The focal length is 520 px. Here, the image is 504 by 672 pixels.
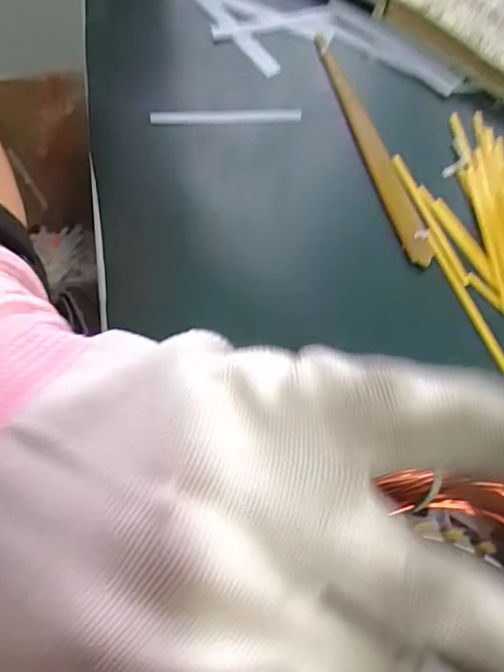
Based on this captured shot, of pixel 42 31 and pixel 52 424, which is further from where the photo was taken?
pixel 42 31

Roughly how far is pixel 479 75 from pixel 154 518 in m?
0.443

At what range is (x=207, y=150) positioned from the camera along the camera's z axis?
41.3cm

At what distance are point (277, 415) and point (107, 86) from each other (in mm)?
374

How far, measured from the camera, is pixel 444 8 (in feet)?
1.419

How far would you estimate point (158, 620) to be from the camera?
79 millimetres

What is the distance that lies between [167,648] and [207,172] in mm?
384

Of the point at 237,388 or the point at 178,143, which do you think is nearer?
the point at 237,388

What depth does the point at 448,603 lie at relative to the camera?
0.085 meters

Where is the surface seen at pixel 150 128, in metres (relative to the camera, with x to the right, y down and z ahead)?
(-0.077, -0.149, 0.408)

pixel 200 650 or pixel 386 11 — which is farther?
pixel 386 11

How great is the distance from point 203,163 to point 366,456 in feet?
1.193

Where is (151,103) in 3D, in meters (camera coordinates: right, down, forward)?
(-0.074, -0.164, 0.401)

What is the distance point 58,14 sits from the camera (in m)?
0.674

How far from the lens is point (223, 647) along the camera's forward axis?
80 mm

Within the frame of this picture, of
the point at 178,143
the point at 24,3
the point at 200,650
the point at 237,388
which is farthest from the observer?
the point at 24,3

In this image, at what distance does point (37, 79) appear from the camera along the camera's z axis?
32.18 inches

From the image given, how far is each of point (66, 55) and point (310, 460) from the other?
0.818 m

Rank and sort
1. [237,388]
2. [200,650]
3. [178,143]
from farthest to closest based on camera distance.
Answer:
[178,143] > [237,388] > [200,650]

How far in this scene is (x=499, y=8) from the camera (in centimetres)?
43.3

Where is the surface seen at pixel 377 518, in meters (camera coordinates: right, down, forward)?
(0.023, 0.034, 0.091)

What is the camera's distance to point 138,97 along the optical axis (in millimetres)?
402

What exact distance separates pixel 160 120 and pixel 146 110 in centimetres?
1.2
